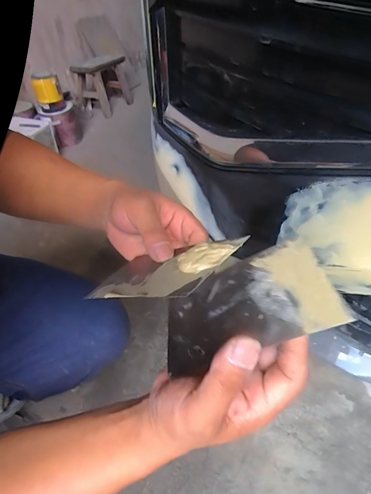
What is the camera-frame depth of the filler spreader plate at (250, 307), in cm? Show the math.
Opposite edges: (167, 370), (348, 306)
Real size parallel to the image plane ≈ 14.1 cm
Size in pixels = sqrt((348 - 167)^2 + (370 - 306)^2) = 192 px
Focal length ≈ 320 px
Distance = focal length * real size / size in pixels = 320 * 14.1 / 192 = 23.5 cm
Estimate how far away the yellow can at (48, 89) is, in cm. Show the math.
Opposite edges: (43, 75), (51, 104)
Real size parallel to the image plane ≈ 12.4 cm
Size in pixels = sqrt((51 - 43)^2 + (104 - 75)^2) = 30 px
Distance = focal length * real size / size in pixels = 320 * 12.4 / 30 = 132.3 cm
